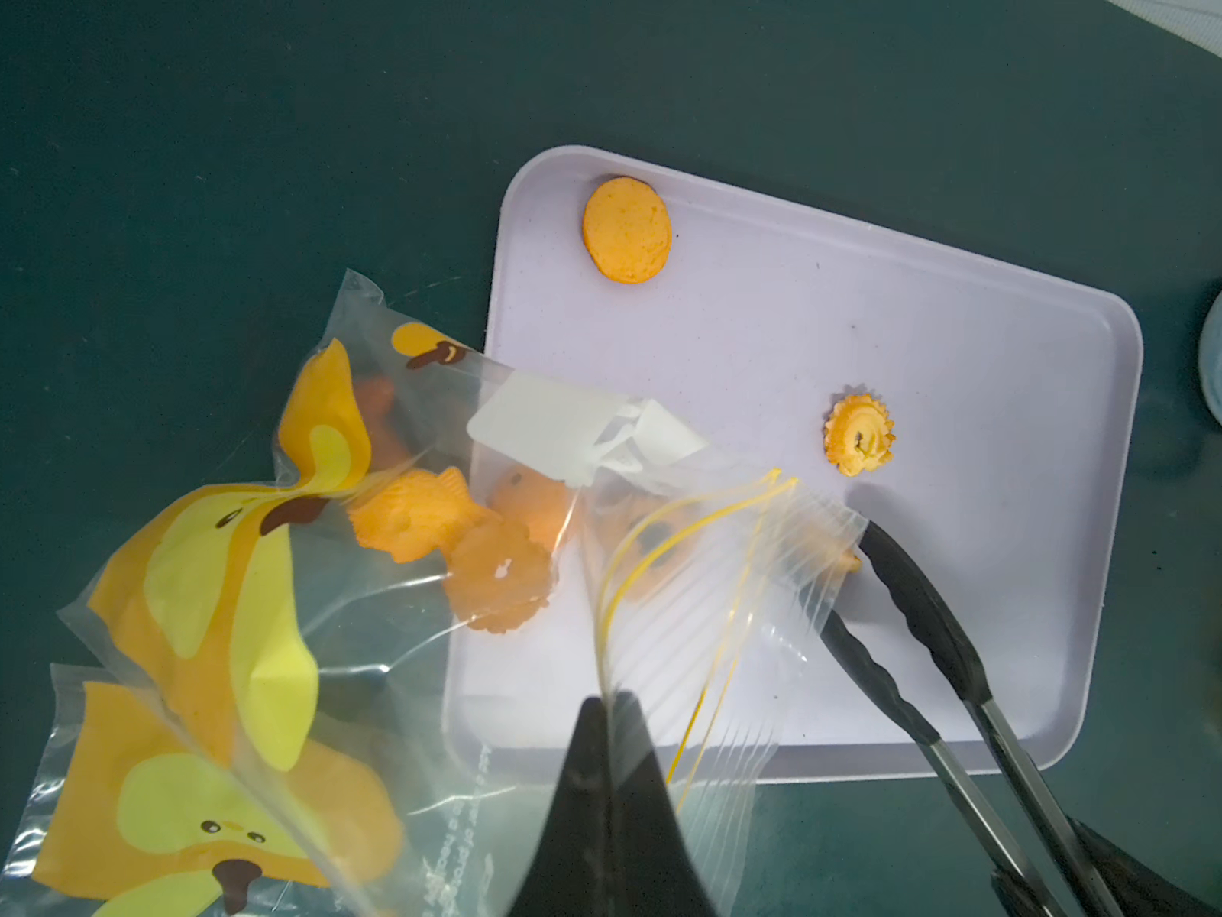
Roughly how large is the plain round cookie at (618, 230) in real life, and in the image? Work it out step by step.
True size: about 4.0 cm
Edges: (583, 230), (671, 230)
Size in the image = 671 - 583 = 88 px
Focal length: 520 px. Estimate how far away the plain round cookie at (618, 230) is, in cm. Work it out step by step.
Distance from the camera = focal length * true size / size in the image = 520 * 4.0 / 88 = 23.6 cm
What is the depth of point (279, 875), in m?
0.22
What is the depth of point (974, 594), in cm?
29.8
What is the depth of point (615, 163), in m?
0.23
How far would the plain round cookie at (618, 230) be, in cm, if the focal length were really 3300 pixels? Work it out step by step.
Distance from the camera = focal length * true size / size in the image = 3300 * 4.0 / 88 = 150.0 cm
